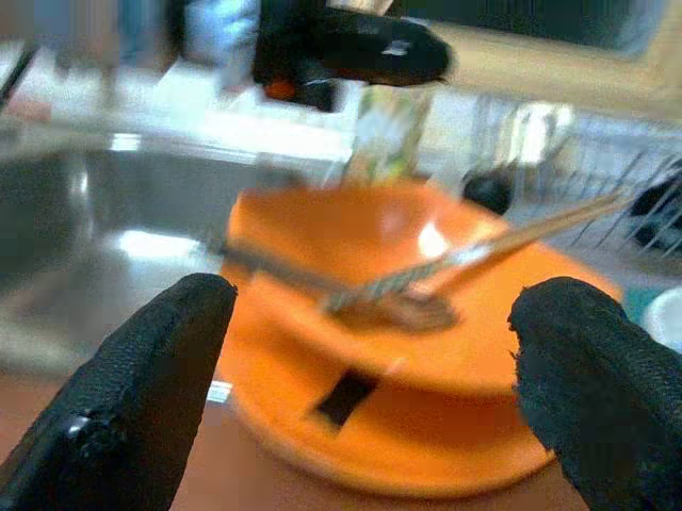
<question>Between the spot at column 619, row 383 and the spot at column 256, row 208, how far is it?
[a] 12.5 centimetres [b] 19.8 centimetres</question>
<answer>[b] 19.8 centimetres</answer>
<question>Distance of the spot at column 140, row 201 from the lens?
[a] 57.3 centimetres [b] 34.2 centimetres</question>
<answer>[a] 57.3 centimetres</answer>
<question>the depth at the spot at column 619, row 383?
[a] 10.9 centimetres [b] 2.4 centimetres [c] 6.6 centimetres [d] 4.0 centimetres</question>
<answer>[c] 6.6 centimetres</answer>
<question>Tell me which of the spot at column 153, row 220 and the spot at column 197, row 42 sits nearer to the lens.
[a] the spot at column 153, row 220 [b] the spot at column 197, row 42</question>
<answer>[b] the spot at column 197, row 42</answer>
